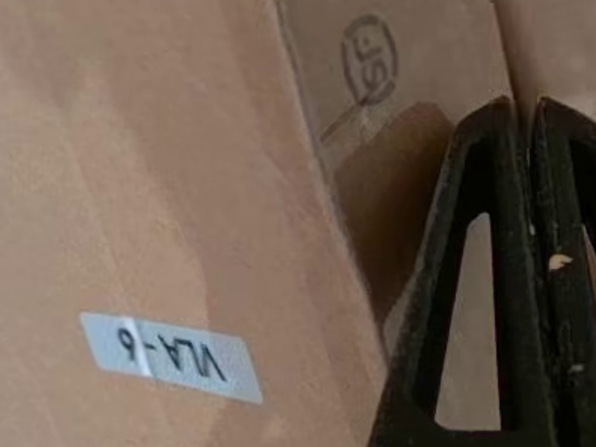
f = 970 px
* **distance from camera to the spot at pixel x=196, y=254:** 5.3 in.
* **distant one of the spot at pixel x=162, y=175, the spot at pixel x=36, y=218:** The spot at pixel x=36, y=218.
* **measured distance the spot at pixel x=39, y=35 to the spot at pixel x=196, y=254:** 1.4 in.
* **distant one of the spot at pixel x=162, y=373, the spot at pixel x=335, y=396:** The spot at pixel x=162, y=373.
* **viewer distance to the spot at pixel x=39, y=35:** 5.3 in.
